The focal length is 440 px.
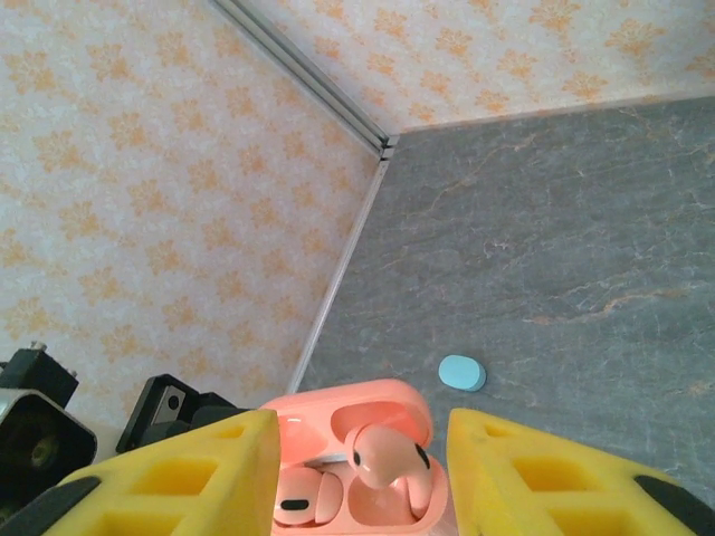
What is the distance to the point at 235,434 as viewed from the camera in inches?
3.11

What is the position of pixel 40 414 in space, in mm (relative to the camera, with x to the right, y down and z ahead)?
(-91, 43, 122)

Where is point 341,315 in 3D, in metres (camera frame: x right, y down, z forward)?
(-0.037, 0.090, 0.774)

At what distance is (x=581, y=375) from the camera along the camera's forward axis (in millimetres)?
483

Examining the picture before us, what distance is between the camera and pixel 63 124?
569 mm

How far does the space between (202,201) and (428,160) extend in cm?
39.7

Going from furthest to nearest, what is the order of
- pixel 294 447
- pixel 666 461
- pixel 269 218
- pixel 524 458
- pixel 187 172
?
pixel 269 218
pixel 187 172
pixel 666 461
pixel 294 447
pixel 524 458

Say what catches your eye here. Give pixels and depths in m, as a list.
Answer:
- case (360, 405): 0.122 m

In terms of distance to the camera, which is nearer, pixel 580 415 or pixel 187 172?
pixel 580 415

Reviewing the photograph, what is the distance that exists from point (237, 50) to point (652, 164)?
0.634m

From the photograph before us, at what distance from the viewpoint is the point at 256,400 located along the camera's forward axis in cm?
82.4

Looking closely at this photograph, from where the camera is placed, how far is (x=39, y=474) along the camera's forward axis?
11.8 centimetres

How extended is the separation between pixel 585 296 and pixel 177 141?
2.021 ft

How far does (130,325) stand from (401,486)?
647mm

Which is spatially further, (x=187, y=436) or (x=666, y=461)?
(x=666, y=461)

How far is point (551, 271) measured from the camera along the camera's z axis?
0.554 metres

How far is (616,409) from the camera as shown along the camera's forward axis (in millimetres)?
449

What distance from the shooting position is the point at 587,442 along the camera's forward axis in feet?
1.488
